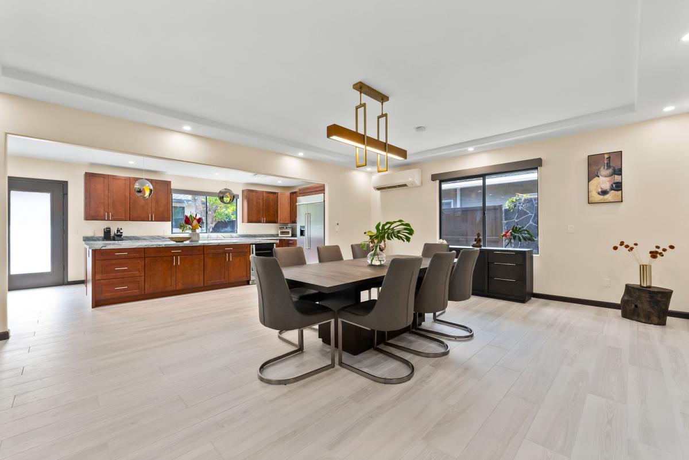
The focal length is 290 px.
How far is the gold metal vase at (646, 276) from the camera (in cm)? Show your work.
Edges: (645, 263), (645, 287)
Physical span ≈ 28.8 cm
Span in the image = 287 − 263 = 24 px
Depth = focal length × physical span / span in the image = 290 × 28.8 / 24 = 348.0 cm
